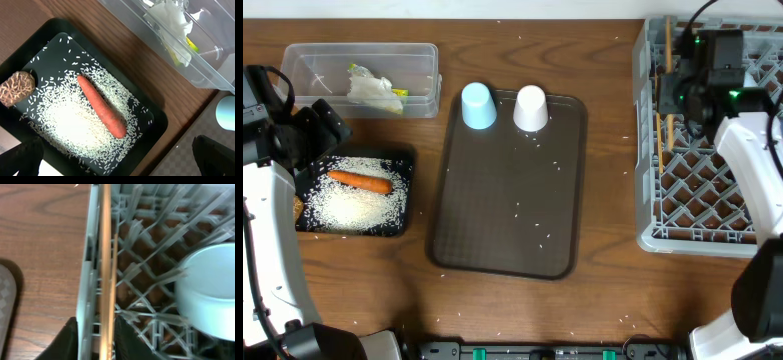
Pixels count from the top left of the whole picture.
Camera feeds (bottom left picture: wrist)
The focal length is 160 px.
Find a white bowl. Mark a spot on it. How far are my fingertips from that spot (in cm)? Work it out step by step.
Where the fingertips would meet: pixel (96, 329), depth ~ 9.5 cm
White bowl: pixel (221, 296), depth ~ 15.8 cm
Forward = object depth - fingertip depth = 15.8 - 9.5 = 6.3 cm
Right of the fingertips ~ 12.5 cm
Down from the fingertips ~ -0.9 cm
Total distance = sqrt(forward**2 + right**2 + down**2) = sqrt(6.3**2 + 12.5**2 + (-0.9)**2) = 14.0 cm
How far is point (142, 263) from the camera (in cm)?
25.4
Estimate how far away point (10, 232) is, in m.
0.287
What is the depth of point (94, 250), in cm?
19.3
